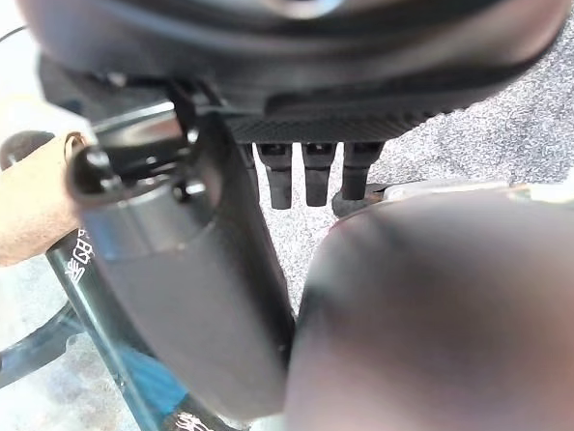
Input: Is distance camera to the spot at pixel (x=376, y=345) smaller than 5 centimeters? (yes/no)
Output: no
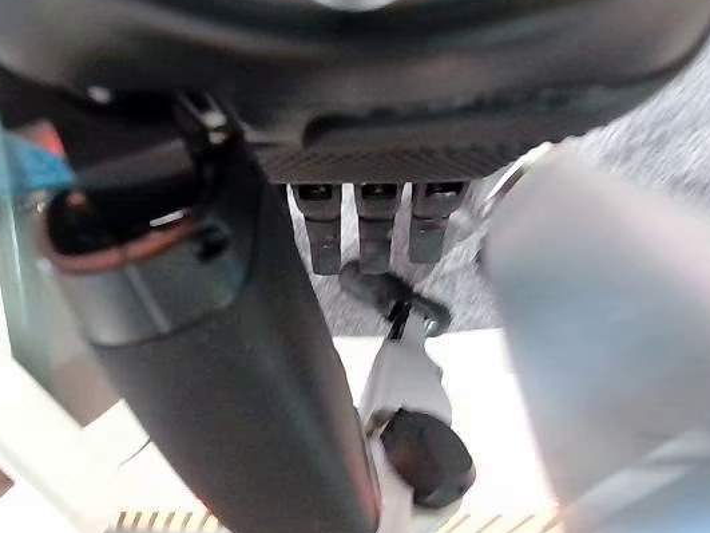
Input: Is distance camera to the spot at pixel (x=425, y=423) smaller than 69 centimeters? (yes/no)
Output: yes
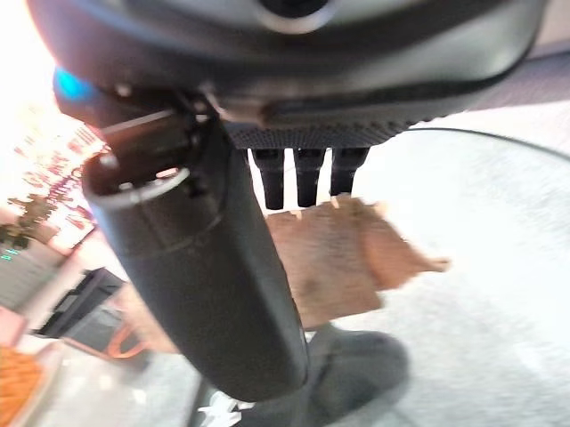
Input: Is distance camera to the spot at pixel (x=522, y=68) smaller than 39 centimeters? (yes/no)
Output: no
